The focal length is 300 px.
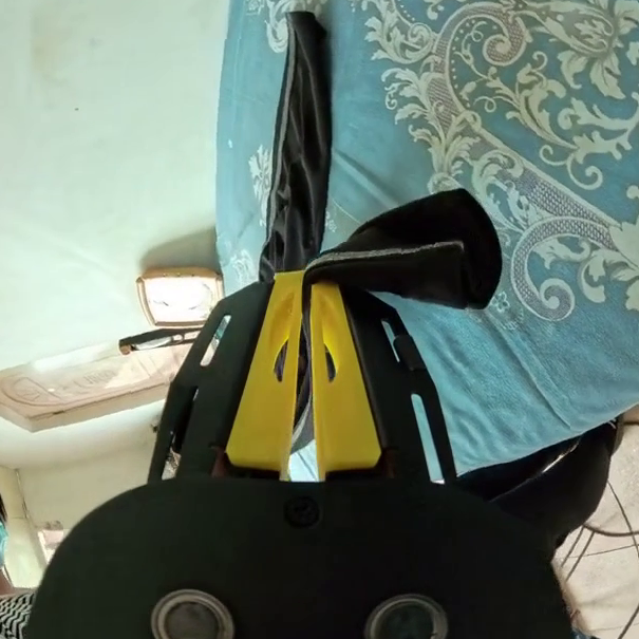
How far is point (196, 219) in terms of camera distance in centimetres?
113.5

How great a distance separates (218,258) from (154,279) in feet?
1.012

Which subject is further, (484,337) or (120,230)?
(120,230)

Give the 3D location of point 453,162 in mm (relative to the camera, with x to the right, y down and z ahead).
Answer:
(138, -154, 254)

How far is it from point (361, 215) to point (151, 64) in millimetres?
805

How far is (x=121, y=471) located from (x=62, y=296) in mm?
2998

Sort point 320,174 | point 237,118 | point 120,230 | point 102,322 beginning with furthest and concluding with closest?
1. point 102,322
2. point 120,230
3. point 237,118
4. point 320,174

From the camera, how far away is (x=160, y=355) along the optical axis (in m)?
2.019

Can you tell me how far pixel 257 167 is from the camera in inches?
26.22

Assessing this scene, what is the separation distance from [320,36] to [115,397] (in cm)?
299.2

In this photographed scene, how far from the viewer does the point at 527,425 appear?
0.854 ft

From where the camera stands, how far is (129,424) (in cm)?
264.6

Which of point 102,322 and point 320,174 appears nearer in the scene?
point 320,174

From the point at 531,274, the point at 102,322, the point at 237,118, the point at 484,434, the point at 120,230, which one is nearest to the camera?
the point at 531,274

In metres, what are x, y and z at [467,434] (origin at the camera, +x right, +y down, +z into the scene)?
(0.189, 0.150, 0.342)

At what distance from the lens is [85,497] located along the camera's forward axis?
2557mm

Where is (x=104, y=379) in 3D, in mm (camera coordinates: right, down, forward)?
(-1692, 524, 1959)

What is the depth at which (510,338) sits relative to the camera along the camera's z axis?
0.850ft

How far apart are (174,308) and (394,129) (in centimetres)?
141.1

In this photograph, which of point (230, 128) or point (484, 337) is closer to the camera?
point (484, 337)

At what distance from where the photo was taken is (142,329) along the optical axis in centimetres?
155.7

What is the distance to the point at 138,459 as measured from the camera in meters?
3.083

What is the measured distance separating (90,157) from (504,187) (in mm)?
1106
